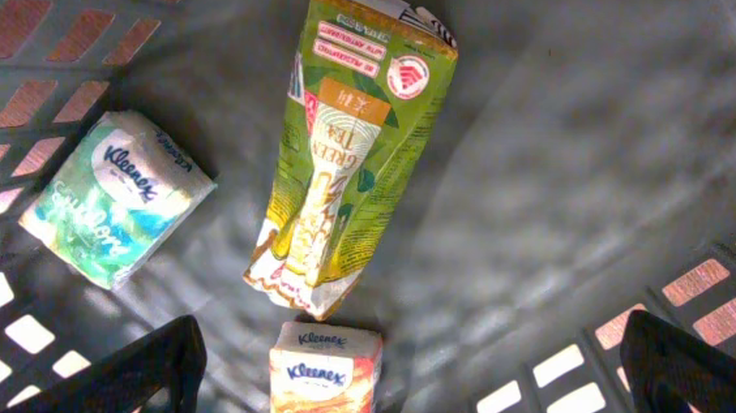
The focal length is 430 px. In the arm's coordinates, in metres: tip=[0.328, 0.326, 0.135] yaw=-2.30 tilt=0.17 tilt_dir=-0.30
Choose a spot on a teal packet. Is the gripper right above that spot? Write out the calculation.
Teal packet: at (129, 185)
Going straight down, the gripper lands at: (431, 187)
Gap right in the image ≈ -0.129 m
Gap up in the image ≈ 0.005 m
Image right, in the arm's axes = (cos(yaw), sin(yaw)) = (cos(-2.30), sin(-2.30)) = (-0.666, -0.746)
Image up, in the arm's axes = (-sin(yaw), cos(yaw)) = (0.746, -0.666)
Move = gap right · image right + gap up · image up = -0.129 · (-0.666, -0.746) + 0.005 · (0.746, -0.666) = (0.090, 0.093) m
New position = tip + move = (0.328, 0.326) + (0.090, 0.093) = (0.418, 0.419) m
Length of the move = √(0.090² + 0.093²) = 0.129 m
Lined up (within 0.02 m)? 0.129 ≥ 0.02, so no
